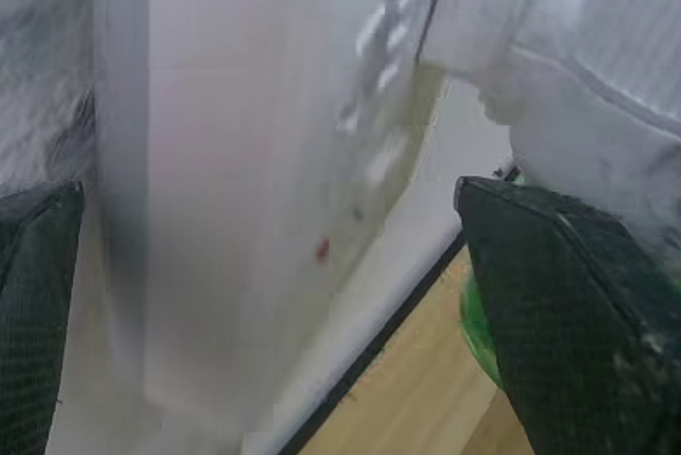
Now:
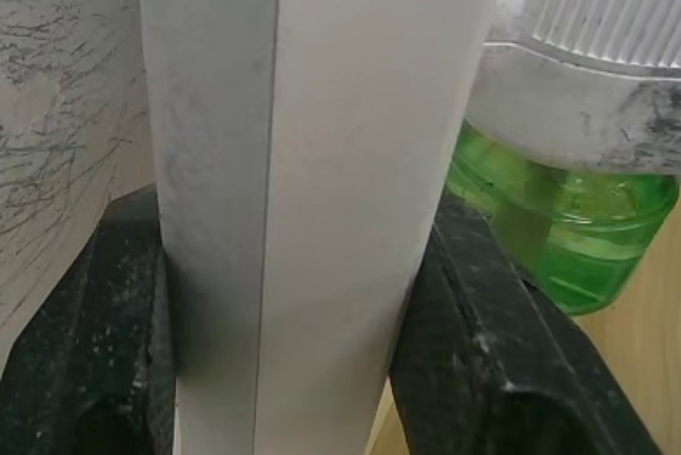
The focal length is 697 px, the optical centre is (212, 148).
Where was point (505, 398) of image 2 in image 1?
on the gripper
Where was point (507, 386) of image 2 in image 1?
on the gripper
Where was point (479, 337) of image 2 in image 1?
on the gripper
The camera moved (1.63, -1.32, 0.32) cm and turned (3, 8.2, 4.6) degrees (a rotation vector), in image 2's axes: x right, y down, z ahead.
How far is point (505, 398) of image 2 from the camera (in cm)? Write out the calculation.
Match in image 1: it moves with the camera, so can't triangulate
Depth ≈ 5.8 cm
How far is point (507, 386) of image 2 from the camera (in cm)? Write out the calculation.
Match in image 1: it moves with the camera, so can't triangulate
Depth ≈ 5.8 cm
